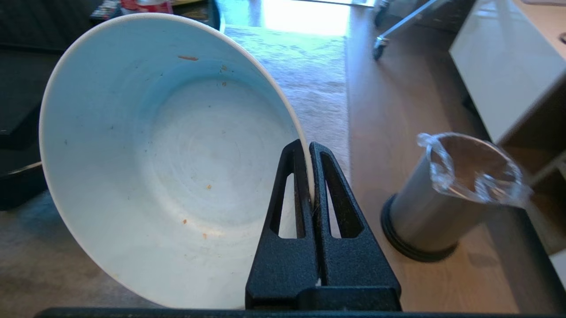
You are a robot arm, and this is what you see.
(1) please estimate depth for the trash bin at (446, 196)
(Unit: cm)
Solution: 65.7 centimeters
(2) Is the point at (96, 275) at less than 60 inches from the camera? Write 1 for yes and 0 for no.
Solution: 1
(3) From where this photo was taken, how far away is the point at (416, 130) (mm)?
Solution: 1139 millimeters
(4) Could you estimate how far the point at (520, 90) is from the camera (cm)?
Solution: 89.5 centimeters
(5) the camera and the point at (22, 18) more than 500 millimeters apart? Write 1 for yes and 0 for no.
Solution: 1
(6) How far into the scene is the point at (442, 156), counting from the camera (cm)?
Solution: 63.6 centimeters
